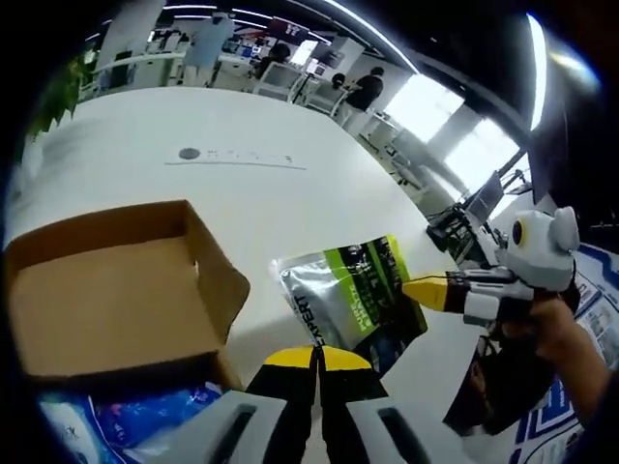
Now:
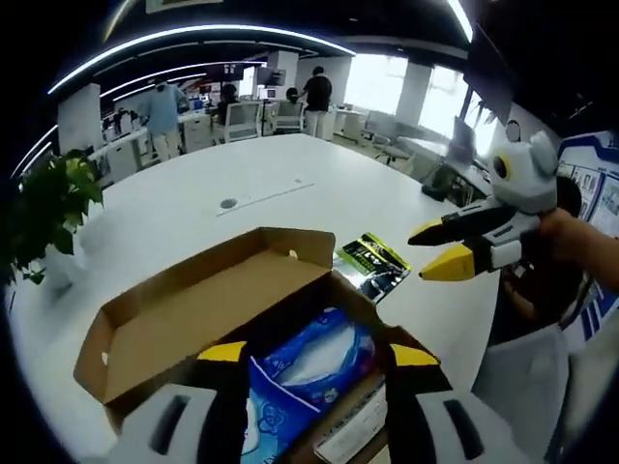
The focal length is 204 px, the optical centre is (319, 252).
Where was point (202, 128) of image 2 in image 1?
[237, 74]
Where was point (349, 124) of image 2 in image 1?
[379, 132]
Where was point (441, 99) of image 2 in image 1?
[477, 149]
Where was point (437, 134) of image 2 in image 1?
[459, 180]
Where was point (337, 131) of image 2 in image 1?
[363, 134]
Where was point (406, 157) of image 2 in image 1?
[418, 186]
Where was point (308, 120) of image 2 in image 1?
[341, 110]
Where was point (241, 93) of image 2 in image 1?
[293, 60]
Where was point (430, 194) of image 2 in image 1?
[433, 238]
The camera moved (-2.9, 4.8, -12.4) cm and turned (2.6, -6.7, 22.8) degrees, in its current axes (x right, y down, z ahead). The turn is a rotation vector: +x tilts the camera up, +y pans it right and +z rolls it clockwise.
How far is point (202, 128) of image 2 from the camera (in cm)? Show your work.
In image 1: (237, 74)
Lens distortion: too large to triangulate
Depth by eye ~ 203.5 cm
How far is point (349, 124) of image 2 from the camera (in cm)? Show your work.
In image 1: (379, 132)
Lens distortion: too large to triangulate
Depth by eye ~ 382.2 cm
